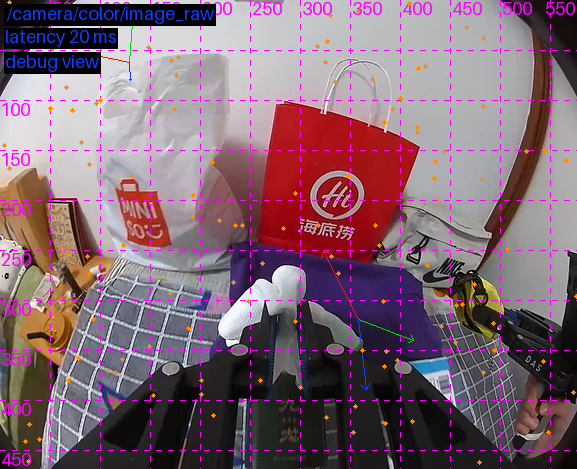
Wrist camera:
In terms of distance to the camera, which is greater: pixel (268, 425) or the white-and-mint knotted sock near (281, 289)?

Pixel (268, 425)

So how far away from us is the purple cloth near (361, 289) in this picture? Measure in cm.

39.5 centimeters

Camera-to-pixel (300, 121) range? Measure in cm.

25.8 centimeters

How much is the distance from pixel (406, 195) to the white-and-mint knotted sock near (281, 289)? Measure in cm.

47.4 centimeters

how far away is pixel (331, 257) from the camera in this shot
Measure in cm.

40.2 centimeters

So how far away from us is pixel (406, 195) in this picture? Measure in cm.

45.5 centimeters

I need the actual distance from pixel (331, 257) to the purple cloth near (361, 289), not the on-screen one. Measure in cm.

8.4 centimeters

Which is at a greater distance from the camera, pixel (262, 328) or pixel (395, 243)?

Pixel (395, 243)

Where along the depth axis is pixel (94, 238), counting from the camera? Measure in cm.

50.5 centimeters

